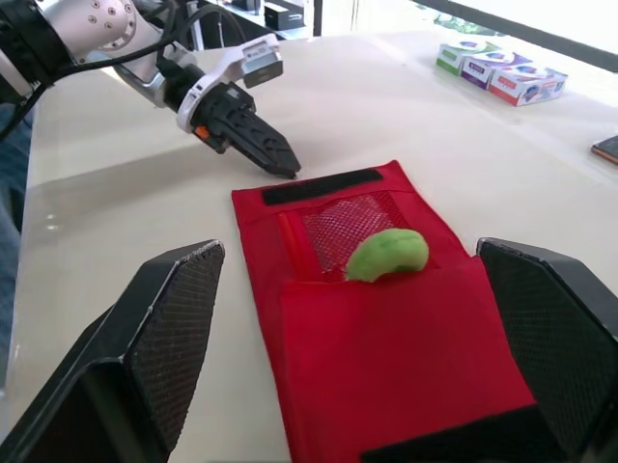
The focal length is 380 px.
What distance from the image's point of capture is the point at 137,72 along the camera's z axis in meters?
0.370

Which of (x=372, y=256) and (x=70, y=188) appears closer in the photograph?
(x=372, y=256)

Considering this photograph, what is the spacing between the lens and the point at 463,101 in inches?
22.14

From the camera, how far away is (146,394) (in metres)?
0.060

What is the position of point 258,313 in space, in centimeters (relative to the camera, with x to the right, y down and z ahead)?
(-3.9, 6.0, 27.9)

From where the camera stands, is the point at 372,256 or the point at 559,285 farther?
the point at 372,256

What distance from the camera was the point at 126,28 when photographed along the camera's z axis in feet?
1.149

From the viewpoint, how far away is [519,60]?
1.953 feet

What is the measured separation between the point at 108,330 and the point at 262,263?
0.829ft

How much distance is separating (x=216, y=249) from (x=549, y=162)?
476 millimetres

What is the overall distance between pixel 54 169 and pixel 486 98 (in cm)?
58.8

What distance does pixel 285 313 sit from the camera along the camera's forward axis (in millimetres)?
260

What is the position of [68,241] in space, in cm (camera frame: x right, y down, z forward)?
(-22.0, 0.8, 33.7)

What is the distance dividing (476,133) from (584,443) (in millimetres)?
493

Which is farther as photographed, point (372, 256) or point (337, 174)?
point (337, 174)

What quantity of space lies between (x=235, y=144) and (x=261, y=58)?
90 millimetres

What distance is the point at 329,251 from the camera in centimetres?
32.1

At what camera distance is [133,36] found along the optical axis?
14.10 inches

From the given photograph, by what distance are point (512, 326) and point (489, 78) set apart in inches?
23.87

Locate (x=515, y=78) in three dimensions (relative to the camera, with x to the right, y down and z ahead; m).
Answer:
(0.301, -0.228, 0.552)

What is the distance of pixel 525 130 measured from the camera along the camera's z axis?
0.503m

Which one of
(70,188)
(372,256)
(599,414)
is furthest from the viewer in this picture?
(70,188)

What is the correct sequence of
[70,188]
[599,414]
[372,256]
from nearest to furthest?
1. [599,414]
2. [372,256]
3. [70,188]
